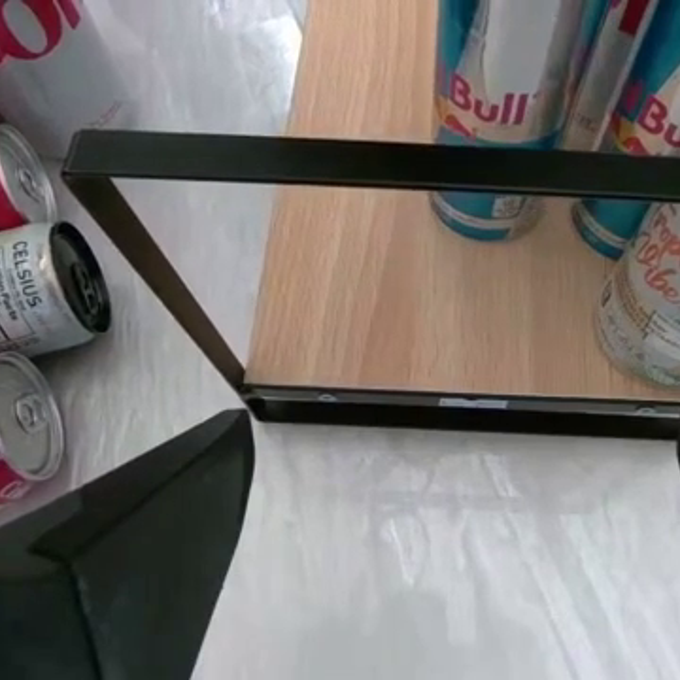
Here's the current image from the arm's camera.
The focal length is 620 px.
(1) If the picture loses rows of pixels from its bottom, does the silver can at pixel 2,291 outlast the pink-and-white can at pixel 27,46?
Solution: no
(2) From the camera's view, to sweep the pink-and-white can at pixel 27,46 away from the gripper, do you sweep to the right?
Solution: no
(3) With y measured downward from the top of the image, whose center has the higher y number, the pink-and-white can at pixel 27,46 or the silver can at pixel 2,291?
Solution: the silver can
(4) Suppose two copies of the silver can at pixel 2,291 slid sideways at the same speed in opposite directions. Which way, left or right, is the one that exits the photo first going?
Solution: left
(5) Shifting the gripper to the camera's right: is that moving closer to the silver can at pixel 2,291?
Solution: no
